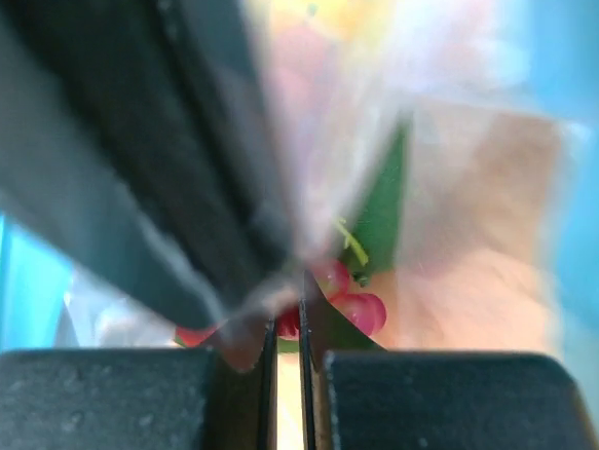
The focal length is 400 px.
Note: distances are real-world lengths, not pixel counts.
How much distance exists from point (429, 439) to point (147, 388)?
0.075 feet

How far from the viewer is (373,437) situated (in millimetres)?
30

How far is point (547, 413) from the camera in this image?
0.103 feet

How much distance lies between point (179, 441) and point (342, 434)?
0.50 inches

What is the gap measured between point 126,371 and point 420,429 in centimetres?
2.4

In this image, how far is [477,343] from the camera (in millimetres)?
169

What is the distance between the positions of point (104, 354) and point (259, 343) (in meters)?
0.05

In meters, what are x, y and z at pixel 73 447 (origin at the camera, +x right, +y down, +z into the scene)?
(-0.017, 0.017, 0.029)

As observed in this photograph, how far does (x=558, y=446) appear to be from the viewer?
0.03 meters

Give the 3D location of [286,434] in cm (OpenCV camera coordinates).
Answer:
(-0.6, 9.9, 18.5)

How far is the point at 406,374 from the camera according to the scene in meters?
0.03

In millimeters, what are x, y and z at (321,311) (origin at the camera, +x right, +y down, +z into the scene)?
(6, 22, 102)

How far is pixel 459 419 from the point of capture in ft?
0.10

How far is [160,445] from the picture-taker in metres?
0.03

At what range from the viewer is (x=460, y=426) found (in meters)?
0.03

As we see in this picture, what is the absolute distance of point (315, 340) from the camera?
84mm
